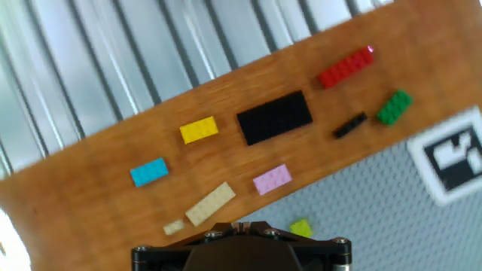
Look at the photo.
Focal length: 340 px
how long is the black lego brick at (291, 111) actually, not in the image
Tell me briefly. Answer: Physically, the black lego brick at (291, 111) is about 6.3 cm in length.
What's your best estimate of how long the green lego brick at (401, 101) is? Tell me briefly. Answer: At full length, the green lego brick at (401, 101) measures close to 3.3 cm.
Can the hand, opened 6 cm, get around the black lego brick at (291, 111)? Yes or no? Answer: Yes
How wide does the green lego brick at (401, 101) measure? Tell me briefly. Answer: To fit around the green lego brick at (401, 101), the fingers should spread 1.6 cm.
